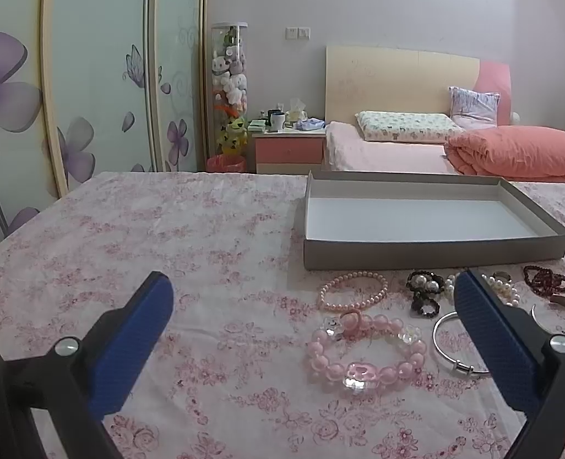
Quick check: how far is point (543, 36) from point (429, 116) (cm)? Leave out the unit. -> 140.6
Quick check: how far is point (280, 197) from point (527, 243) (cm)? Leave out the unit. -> 34.6
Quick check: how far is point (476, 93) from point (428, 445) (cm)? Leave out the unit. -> 252.0
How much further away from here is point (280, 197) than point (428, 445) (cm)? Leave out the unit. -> 34.0
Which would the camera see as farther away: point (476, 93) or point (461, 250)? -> point (476, 93)
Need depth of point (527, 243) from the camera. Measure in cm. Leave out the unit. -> 30.3
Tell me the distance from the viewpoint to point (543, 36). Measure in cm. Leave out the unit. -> 183.3
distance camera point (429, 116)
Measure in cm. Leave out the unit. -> 209.0
